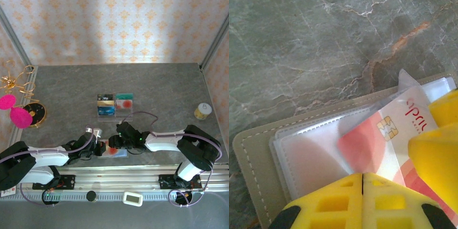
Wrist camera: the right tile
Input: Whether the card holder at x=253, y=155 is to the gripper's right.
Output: No
